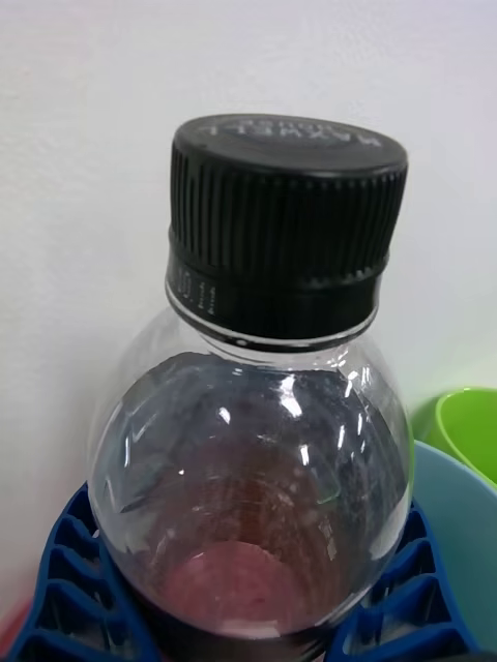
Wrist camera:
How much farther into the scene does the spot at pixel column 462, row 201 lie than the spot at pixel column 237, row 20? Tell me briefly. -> Estimated 4.2 inches.
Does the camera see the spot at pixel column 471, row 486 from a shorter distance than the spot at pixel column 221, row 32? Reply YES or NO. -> NO
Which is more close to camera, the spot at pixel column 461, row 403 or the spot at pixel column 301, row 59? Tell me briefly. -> The closer one is the spot at pixel column 301, row 59.
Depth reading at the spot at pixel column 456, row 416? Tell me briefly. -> About 15.8 inches from the camera.
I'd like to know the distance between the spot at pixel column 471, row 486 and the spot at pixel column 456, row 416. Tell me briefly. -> ~4.7 inches
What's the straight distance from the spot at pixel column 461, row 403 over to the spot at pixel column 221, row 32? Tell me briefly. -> Close to 14.9 inches.
